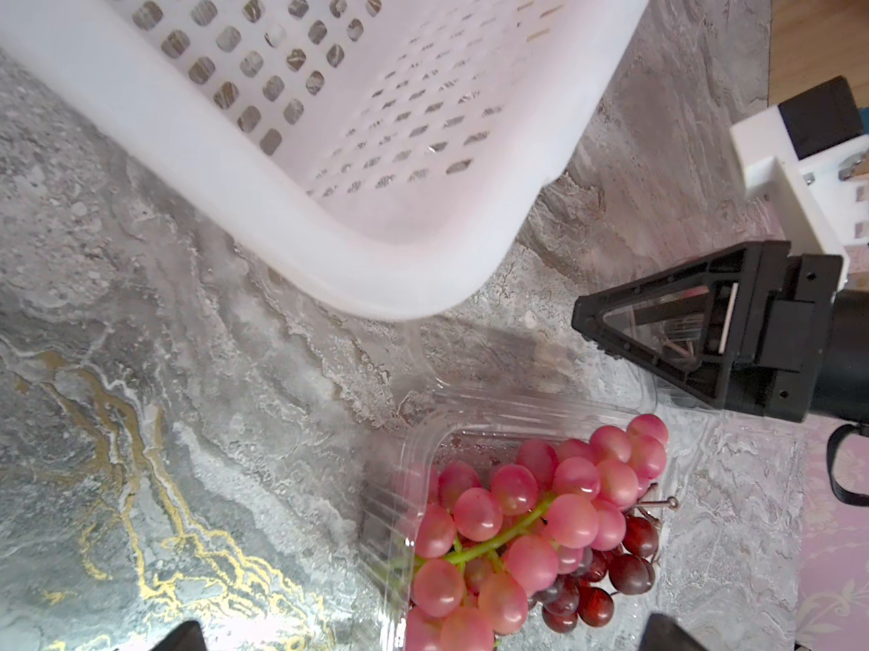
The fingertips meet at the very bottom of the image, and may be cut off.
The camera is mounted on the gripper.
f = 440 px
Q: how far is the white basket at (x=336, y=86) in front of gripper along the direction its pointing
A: 15.5 centimeters.
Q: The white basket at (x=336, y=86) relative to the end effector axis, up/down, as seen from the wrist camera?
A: 11.0 centimeters up.
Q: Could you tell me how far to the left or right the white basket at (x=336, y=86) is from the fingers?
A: 3.7 centimeters left.
